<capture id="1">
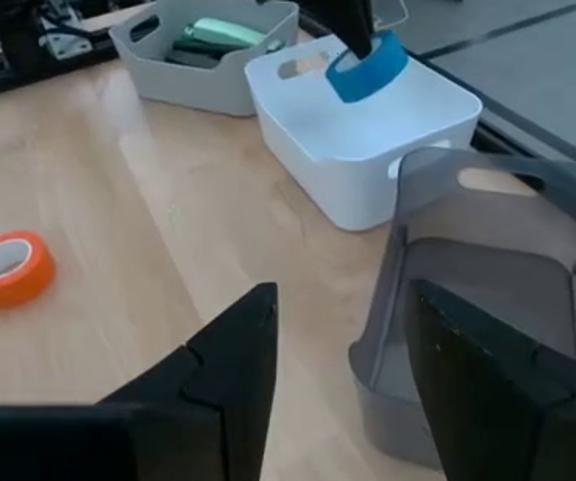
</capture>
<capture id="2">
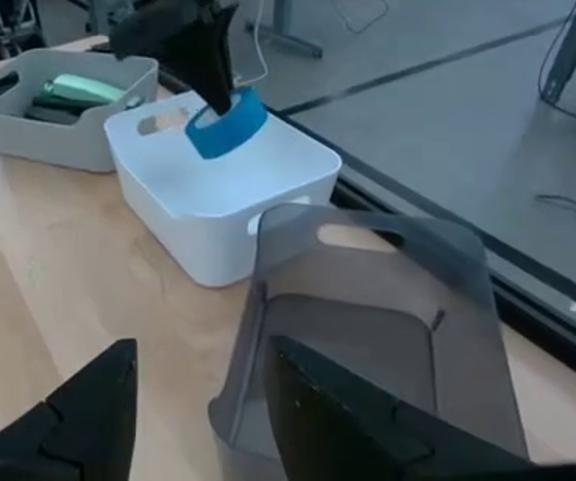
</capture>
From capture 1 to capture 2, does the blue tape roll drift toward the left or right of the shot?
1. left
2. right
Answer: 1. left
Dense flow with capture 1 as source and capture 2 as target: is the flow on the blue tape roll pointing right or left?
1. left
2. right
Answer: 1. left
